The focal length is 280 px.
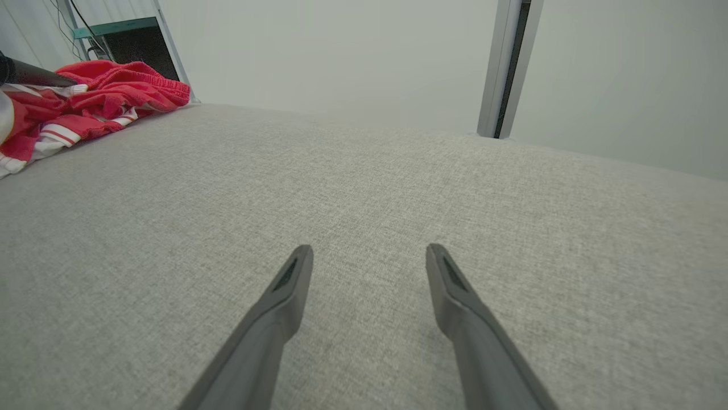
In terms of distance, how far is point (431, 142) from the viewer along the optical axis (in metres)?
0.260

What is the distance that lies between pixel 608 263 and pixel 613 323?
0.036 meters

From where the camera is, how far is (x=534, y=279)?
12.1 cm

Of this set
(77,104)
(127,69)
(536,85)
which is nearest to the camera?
(77,104)

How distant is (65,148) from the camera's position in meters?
0.306

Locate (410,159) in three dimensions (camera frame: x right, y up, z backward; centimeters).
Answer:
(3.7, 5.5, -22.3)

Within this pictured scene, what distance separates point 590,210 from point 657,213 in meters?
0.041

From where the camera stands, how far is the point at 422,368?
3.73 inches

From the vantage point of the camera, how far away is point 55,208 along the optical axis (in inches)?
7.66

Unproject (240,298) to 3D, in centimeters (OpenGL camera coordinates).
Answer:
(-5.3, -3.0, -12.1)

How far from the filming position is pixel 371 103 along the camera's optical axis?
2.227 ft

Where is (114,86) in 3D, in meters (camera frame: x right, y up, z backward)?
(-0.322, 0.184, -0.348)

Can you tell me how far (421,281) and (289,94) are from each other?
0.809 meters

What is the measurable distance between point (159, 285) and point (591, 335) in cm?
18.2

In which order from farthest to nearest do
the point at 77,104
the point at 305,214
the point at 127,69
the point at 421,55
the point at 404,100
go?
the point at 404,100 > the point at 421,55 > the point at 127,69 > the point at 77,104 > the point at 305,214

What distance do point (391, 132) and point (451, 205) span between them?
147mm

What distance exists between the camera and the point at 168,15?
0.837 m

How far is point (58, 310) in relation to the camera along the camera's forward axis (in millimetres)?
124

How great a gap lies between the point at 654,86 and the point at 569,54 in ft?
0.450

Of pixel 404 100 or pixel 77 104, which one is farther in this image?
pixel 404 100

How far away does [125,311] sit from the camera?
4.73 inches

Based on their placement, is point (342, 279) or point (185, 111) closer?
point (342, 279)

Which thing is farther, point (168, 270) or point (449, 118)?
point (449, 118)
